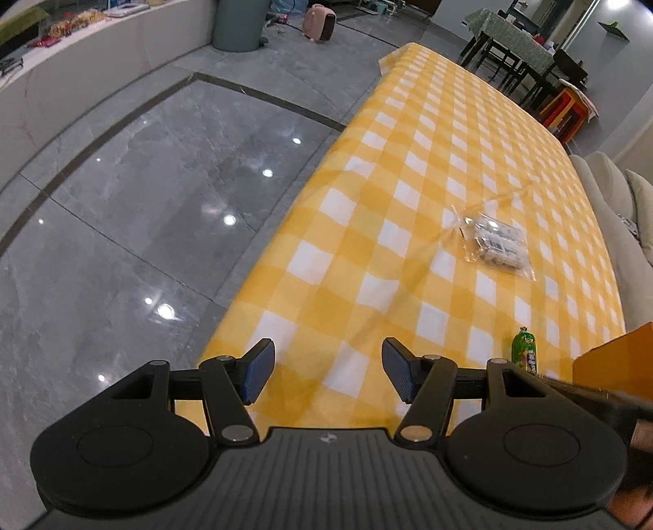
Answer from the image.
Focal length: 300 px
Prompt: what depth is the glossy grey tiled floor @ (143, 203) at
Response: 65.6 cm

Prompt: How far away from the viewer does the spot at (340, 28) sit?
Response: 181.3 cm

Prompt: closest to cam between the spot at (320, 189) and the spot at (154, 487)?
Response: the spot at (154, 487)

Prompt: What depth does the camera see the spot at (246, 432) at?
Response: 6.0 cm

